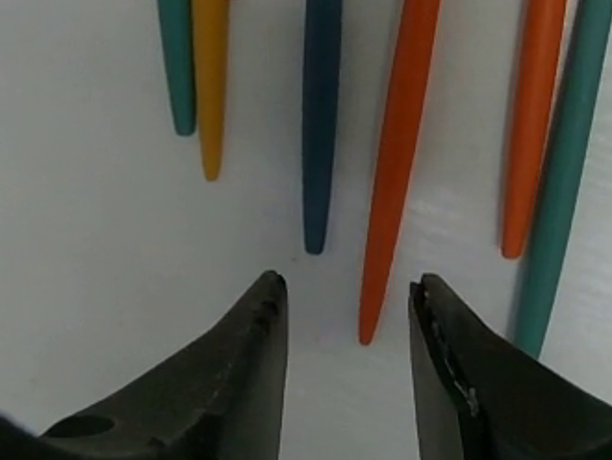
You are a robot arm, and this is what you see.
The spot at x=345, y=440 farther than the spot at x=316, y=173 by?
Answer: ~36 millimeters.
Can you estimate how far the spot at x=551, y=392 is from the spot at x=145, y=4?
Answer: ~130 millimeters.
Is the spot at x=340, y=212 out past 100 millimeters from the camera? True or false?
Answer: True.
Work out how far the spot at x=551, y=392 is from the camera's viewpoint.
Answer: ~85 millimeters.
